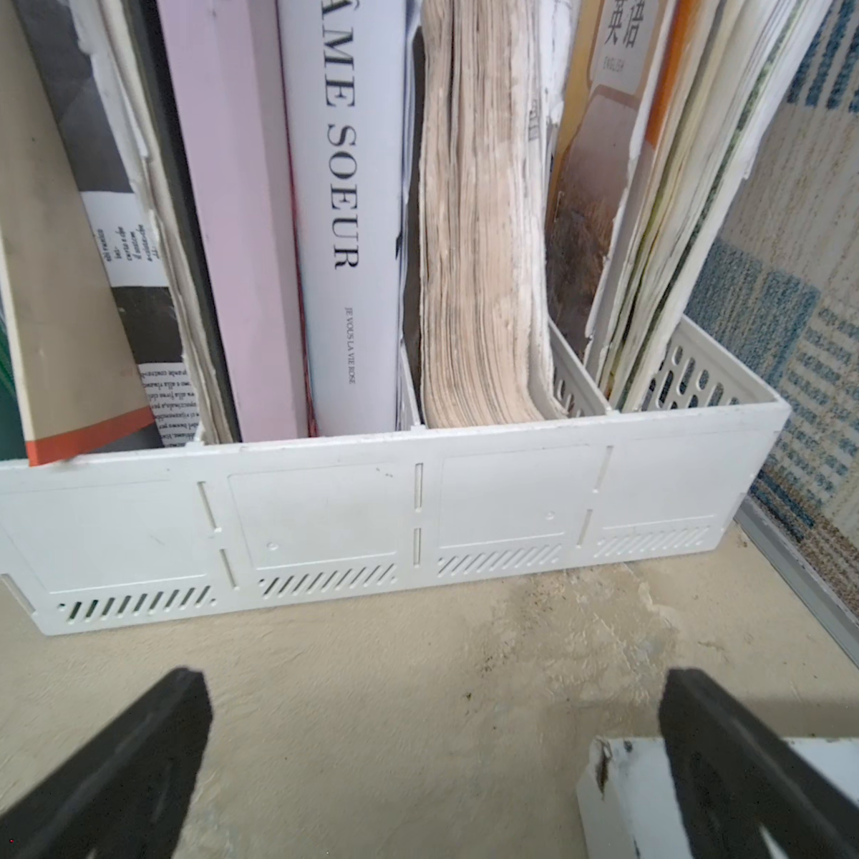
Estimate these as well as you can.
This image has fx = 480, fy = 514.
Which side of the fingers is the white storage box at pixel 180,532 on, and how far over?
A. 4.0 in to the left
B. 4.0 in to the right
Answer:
A
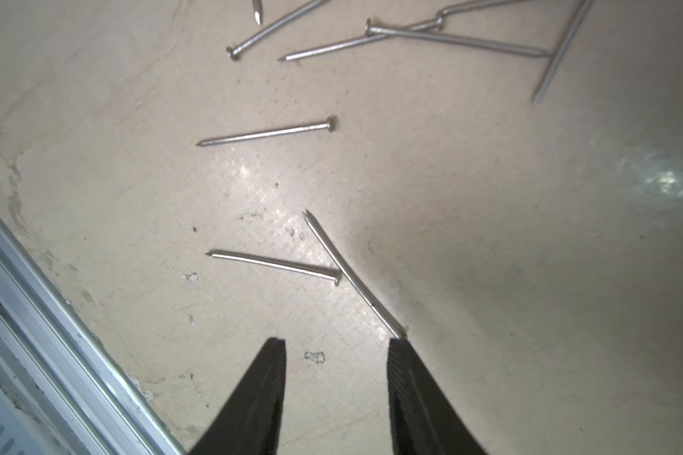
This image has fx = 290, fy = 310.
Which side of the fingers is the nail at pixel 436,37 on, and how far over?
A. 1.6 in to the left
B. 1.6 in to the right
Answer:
B
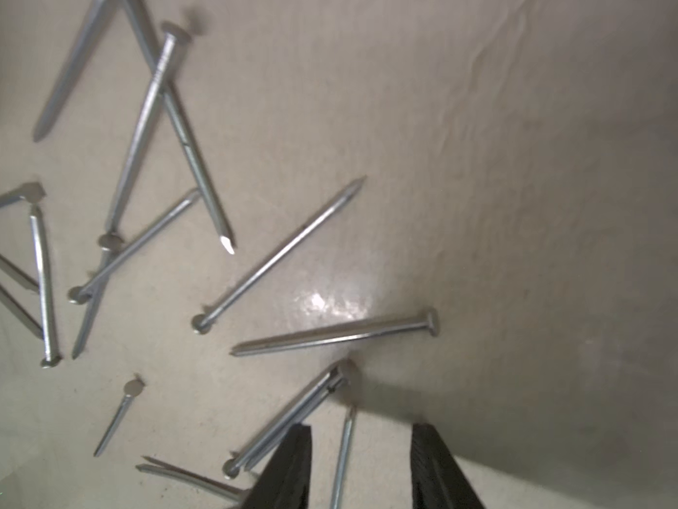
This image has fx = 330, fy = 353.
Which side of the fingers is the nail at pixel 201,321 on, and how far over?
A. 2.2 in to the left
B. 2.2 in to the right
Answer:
A
